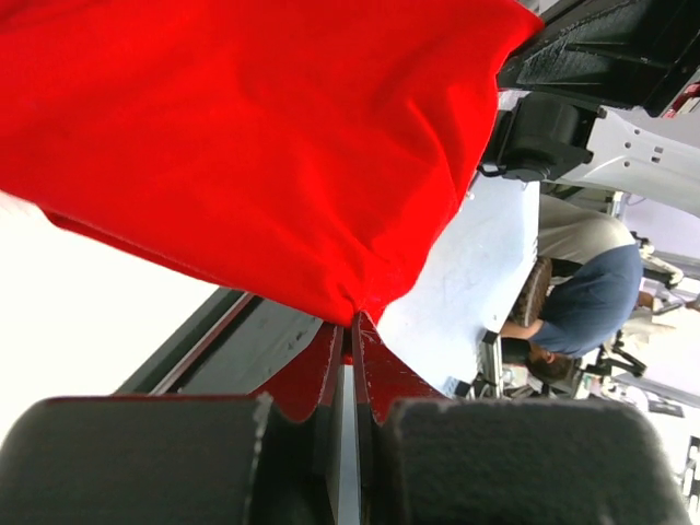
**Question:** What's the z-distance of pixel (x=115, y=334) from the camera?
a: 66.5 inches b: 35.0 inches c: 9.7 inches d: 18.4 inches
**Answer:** c

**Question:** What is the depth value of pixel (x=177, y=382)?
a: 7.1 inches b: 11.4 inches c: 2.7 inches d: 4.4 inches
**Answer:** b

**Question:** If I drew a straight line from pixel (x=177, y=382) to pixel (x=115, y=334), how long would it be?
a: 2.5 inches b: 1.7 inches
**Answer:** a

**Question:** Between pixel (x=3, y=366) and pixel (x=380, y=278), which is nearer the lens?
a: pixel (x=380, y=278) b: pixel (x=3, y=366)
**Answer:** a

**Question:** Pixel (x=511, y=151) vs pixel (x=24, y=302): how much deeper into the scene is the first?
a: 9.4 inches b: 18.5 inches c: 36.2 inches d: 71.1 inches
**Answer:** a

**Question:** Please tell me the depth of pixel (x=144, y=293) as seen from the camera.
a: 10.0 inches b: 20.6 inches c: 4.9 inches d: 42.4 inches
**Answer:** a

